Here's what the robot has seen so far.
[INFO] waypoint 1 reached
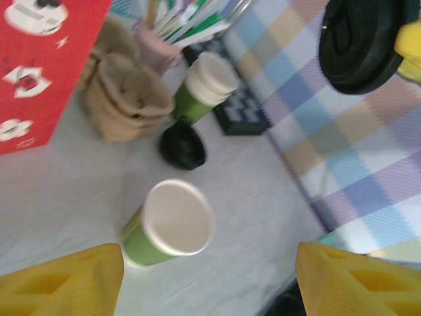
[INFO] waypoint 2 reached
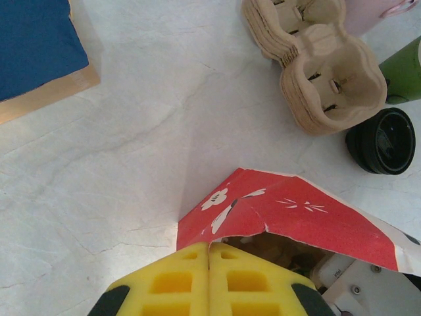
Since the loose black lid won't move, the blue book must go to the right in the image to meet it.
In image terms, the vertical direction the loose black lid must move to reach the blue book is up.
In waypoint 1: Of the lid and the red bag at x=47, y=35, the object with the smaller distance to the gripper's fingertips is the lid.
